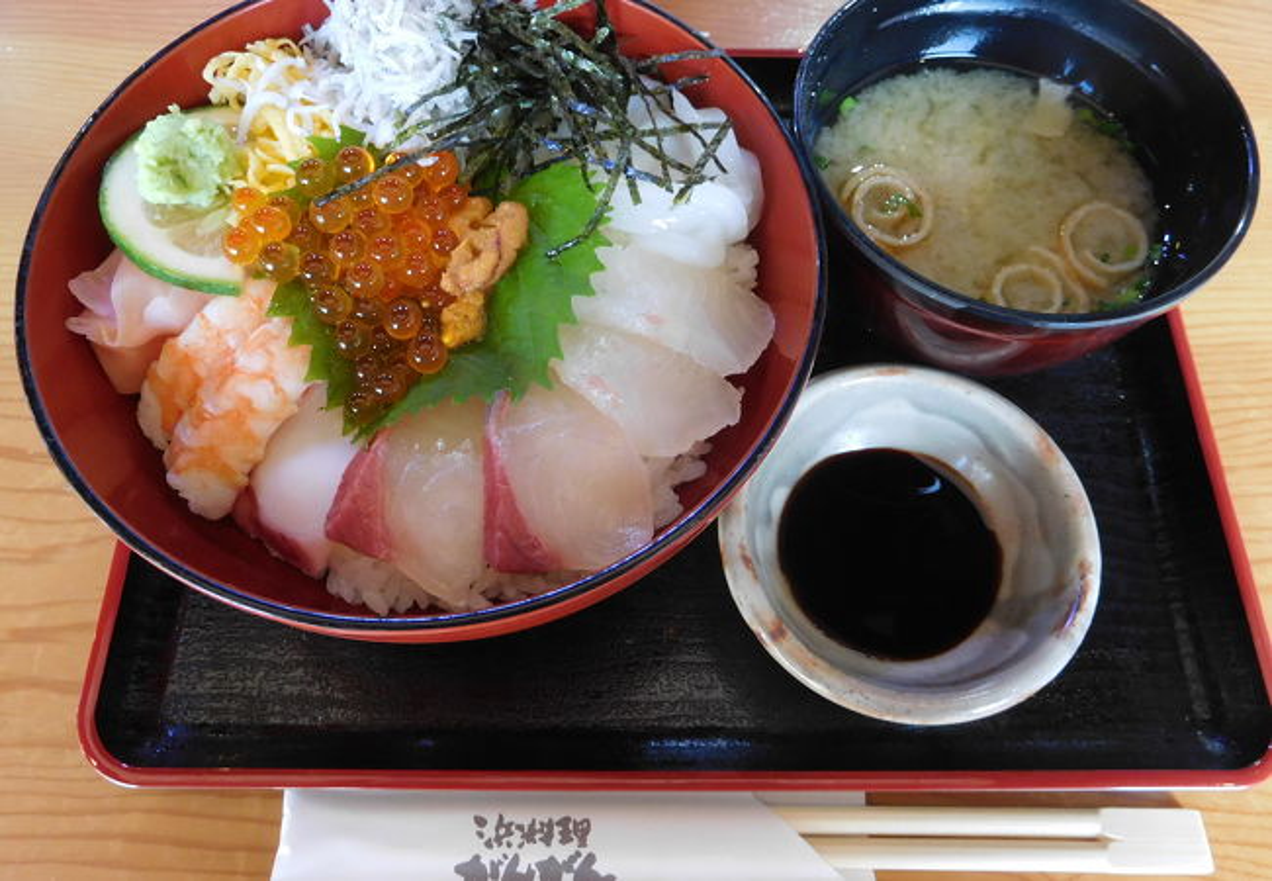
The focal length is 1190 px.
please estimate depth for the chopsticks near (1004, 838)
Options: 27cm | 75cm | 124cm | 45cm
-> 27cm
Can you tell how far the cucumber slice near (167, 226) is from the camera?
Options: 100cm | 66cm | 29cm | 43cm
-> 29cm
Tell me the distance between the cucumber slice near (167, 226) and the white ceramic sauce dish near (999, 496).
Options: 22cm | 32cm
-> 22cm
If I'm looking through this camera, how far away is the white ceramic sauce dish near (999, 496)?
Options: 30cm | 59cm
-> 30cm
